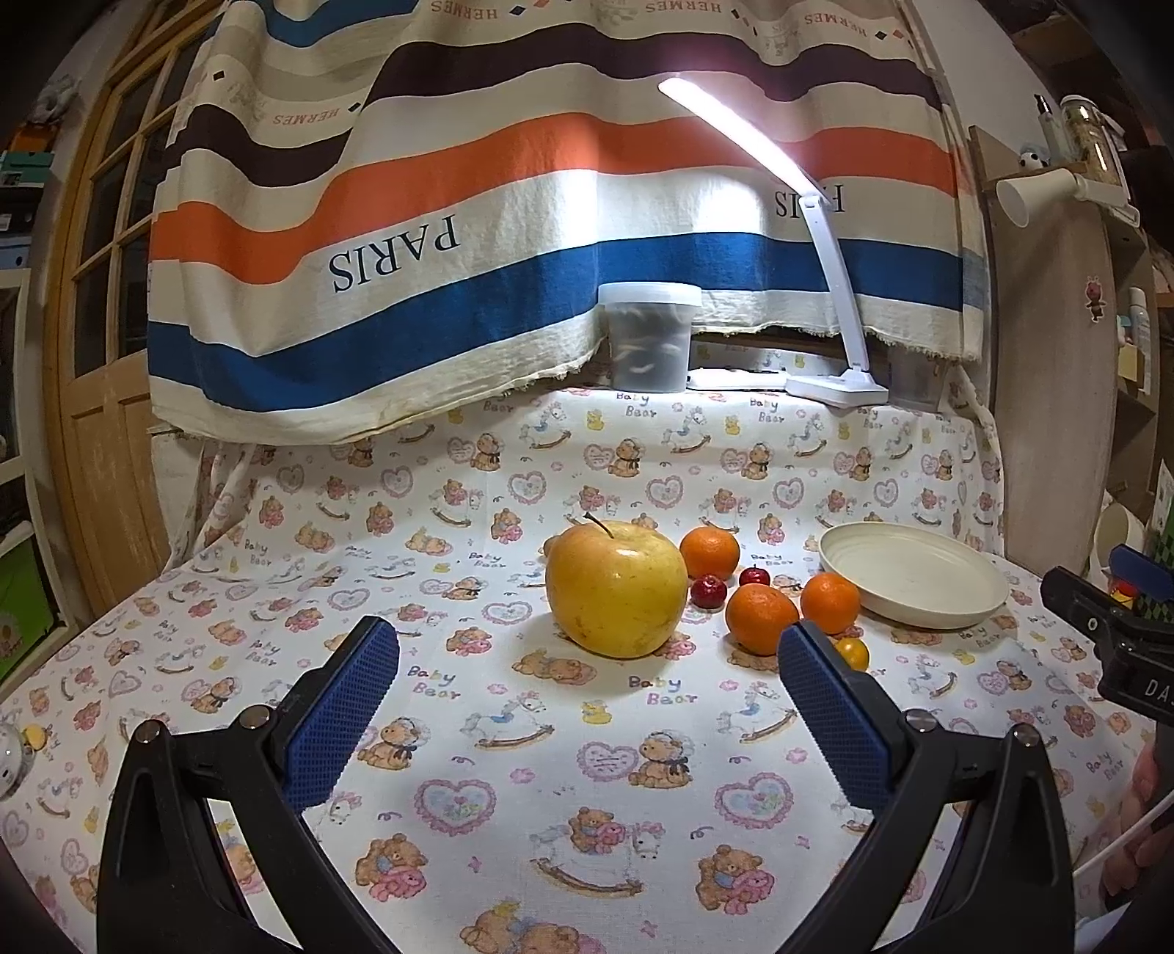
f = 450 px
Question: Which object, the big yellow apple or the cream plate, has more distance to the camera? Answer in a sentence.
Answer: Given the big yellow apple and the cream plate, the farther one from the lens is the cream plate.

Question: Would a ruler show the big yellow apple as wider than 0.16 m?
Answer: Nope

